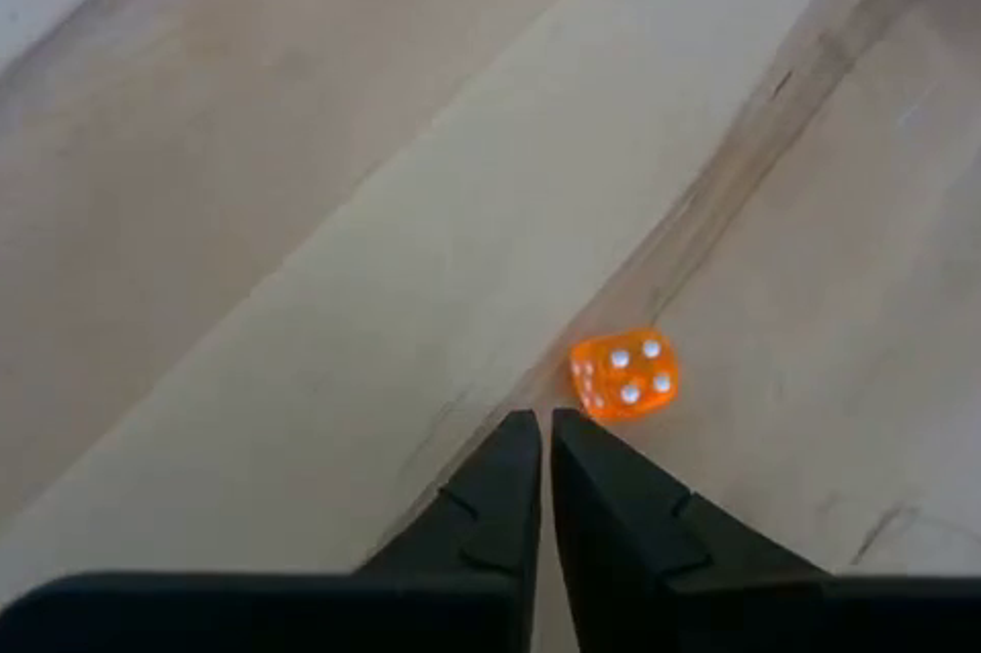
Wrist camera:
The estimated width of the orange die is 18 mm.
From the viewpoint of this photo, the orange die is 112 mm away.
